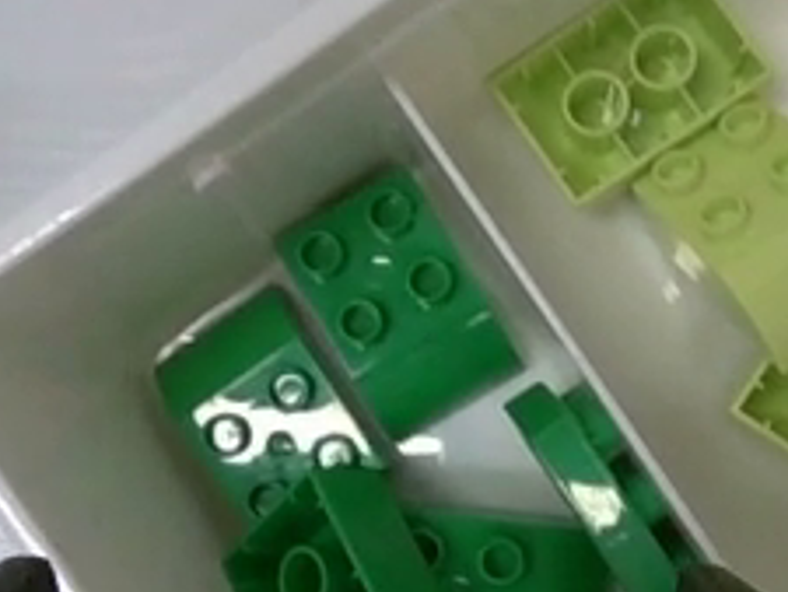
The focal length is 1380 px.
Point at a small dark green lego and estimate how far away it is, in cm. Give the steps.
Position in the image: (418, 334)
Edges: (338, 200), (454, 403)
Size in the image = √((454 − 338)² + (403 − 200)²) = 234 px
Physical size ≈ 4.8 cm
Distance = focal length × physical size ÷ size in the image = 1380 × 4.8 ÷ 234 = 28.3 cm
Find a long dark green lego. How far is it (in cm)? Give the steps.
Position in the image: (253, 404)
Edges: (194, 450), (324, 375)
Size in the image = √((324 − 194)² + (450 − 375)²) = 150 px
Physical size ≈ 3.0 cm
Distance = focal length × physical size ÷ size in the image = 1380 × 3.0 ÷ 150 = 27.6 cm
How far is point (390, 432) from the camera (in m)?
0.285
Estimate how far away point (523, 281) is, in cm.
23.2
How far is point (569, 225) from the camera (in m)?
0.291
